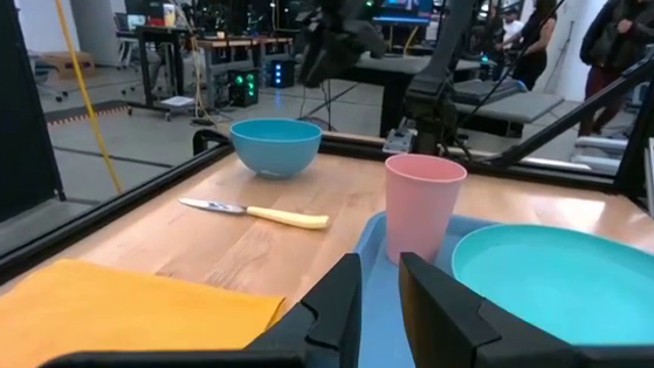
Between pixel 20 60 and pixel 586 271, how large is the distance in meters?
2.772

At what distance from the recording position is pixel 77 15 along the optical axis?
5.015 metres

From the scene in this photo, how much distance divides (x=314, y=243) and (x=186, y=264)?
0.146 m

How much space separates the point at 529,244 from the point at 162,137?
3858 millimetres

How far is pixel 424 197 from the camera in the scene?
1.226ft

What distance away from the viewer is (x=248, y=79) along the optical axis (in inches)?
199.20

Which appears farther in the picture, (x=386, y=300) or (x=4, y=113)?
(x=4, y=113)

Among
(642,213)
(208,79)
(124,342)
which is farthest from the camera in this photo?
(208,79)

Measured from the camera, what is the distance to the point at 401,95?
117.3cm

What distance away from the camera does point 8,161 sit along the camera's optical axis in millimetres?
2135

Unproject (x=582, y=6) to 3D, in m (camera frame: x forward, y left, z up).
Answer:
(4.279, -2.930, 2.037)

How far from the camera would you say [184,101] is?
4.543 metres

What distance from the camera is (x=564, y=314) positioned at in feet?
1.153

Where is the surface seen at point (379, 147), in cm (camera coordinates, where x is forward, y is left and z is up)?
(81.1, -11.3, 7.8)

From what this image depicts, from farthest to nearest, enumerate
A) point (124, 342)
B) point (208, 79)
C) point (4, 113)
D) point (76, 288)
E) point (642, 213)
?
point (208, 79) → point (4, 113) → point (642, 213) → point (76, 288) → point (124, 342)

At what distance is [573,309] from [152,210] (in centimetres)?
51.2

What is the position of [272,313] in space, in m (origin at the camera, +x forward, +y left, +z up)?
(0.331, 0.048, -0.114)

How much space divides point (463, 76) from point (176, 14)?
3.780 meters

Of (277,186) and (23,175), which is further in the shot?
(23,175)

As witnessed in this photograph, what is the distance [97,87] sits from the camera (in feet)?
16.213

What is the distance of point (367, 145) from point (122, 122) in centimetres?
414.3

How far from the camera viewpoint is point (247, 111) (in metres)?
4.705

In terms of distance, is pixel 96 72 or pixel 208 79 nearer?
pixel 208 79
